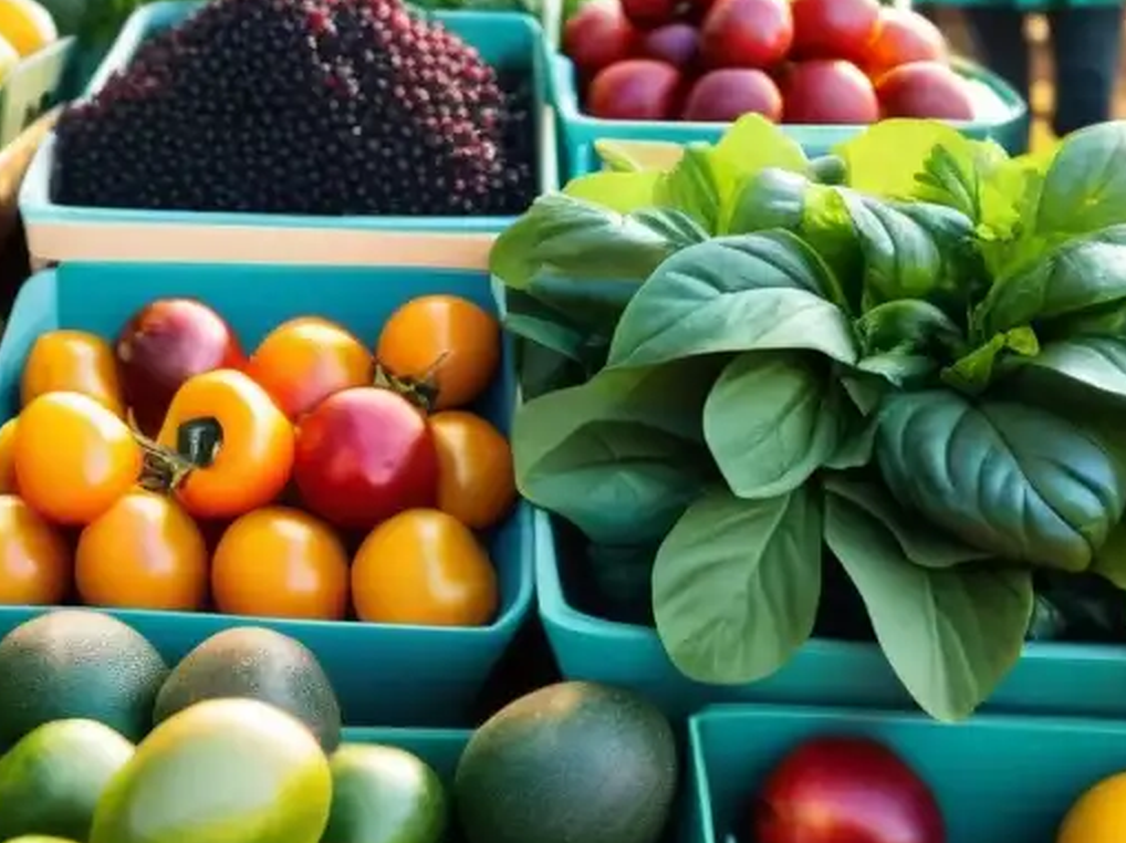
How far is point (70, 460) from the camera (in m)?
1.65
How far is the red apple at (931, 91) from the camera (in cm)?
222.7
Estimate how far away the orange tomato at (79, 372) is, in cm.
186.7
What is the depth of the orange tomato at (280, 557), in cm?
160.5
